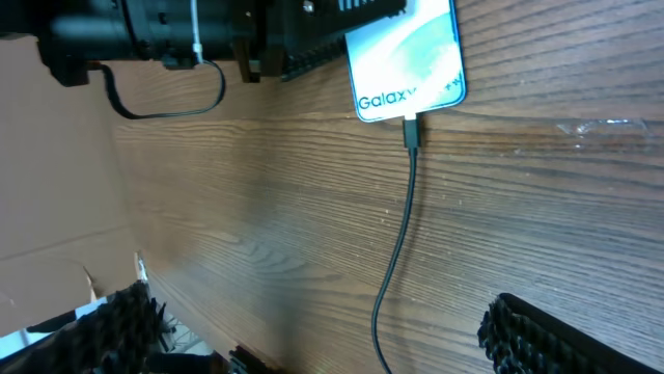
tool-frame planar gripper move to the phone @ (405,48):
5.2 cm to the right / 6.1 cm up.
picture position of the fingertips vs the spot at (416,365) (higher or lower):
Higher.
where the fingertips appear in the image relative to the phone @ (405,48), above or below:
Below.
